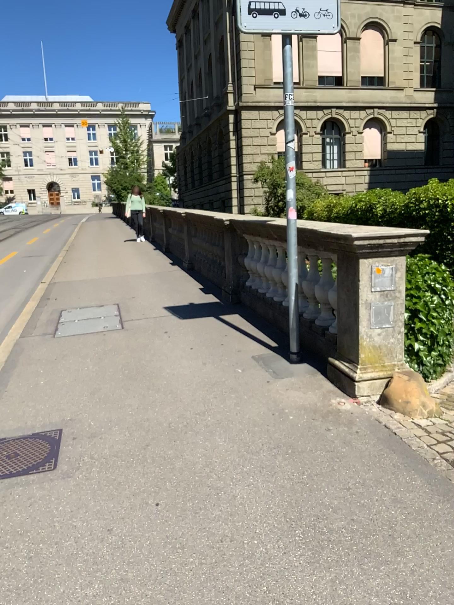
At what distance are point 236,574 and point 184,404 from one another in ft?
5.17

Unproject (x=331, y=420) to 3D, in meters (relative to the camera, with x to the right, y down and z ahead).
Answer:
(0.61, 0.71, 3.02)

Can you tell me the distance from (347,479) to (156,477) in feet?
3.06

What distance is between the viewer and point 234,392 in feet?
11.5

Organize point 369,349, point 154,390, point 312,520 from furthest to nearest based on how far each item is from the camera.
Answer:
1. point 154,390
2. point 369,349
3. point 312,520

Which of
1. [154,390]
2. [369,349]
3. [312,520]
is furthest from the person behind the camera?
[154,390]

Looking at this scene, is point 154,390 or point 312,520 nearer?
point 312,520

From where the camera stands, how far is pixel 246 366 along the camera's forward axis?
4.04 meters

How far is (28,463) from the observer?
2723 mm

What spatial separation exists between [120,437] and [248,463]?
807 millimetres

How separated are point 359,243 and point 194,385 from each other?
1528mm

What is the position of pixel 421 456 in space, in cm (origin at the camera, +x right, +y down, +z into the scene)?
(98, 79, 258)

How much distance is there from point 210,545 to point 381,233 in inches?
83.1

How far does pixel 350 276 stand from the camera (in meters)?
3.54

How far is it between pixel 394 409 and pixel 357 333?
520 mm

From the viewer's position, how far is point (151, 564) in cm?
193

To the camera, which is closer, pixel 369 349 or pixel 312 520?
pixel 312 520

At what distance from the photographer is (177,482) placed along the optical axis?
8.12 ft

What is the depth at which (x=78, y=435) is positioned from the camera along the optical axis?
3010 mm

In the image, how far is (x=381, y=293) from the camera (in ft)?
10.8

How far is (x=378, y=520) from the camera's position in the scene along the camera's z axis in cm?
212

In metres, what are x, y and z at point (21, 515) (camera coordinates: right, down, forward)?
(-0.93, 0.97, 2.30)
